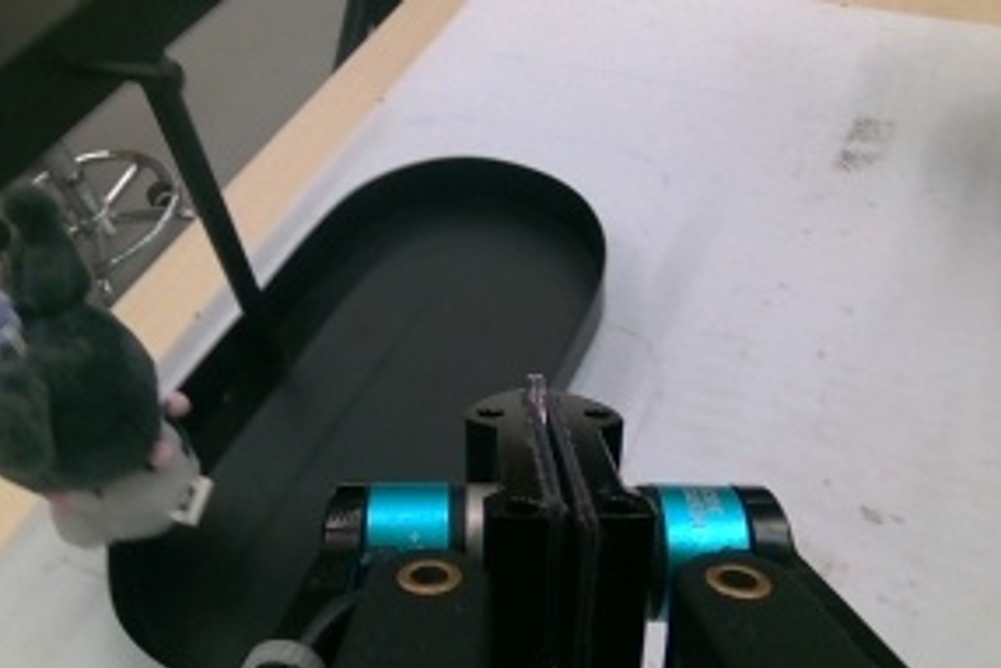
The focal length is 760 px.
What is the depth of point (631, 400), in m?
0.351
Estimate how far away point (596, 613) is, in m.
0.083
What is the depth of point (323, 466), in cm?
34.7
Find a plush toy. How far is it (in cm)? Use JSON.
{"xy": [36, 375], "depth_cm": 22.3}
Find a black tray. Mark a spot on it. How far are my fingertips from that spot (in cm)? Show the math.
Where the fingertips would meet: at (526, 469), depth ~ 11.4 cm
Black tray: at (432, 299), depth ~ 39.8 cm
Ahead = object depth - fingertip depth = 39.8 - 11.4 = 28.4 cm
Right of the fingertips ~ -2.5 cm
Down from the fingertips ~ -7.0 cm
Total distance = sqrt(ahead**2 + right**2 + down**2) = sqrt(28.4**2 + (-2.5)**2 + (-7.0)**2) = 29.4 cm
